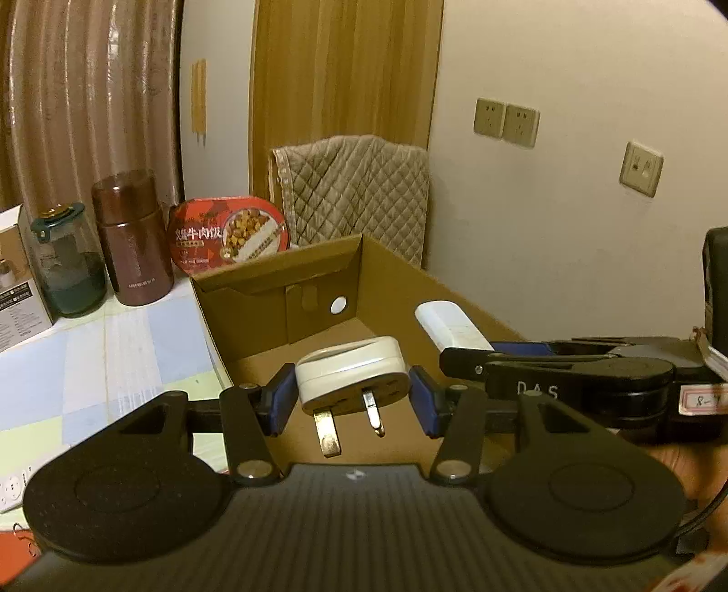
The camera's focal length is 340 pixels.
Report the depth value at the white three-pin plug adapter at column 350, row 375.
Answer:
Approx. 12.7 cm
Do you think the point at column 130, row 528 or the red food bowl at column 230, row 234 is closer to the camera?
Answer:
The point at column 130, row 528
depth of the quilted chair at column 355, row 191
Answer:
Approx. 70.4 cm
